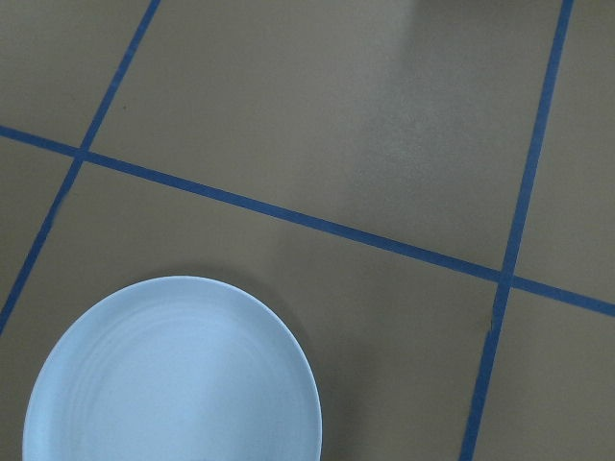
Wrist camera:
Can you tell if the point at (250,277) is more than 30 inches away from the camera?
No.
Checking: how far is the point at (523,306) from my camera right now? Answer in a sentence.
Its depth is about 14.4 inches.
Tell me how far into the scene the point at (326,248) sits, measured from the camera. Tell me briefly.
Roughly 15.3 inches from the viewpoint.
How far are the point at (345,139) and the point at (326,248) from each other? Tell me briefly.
Roughly 4.1 inches in a straight line.
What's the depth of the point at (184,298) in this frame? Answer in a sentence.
I'd estimate 14.6 inches.
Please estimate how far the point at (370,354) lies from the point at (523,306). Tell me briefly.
About 5.2 inches.
